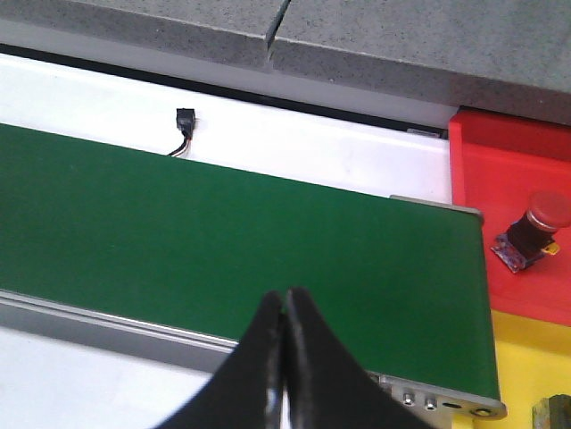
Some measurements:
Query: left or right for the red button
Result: Right.
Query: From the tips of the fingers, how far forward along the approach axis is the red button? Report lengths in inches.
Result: About 9.7 inches.
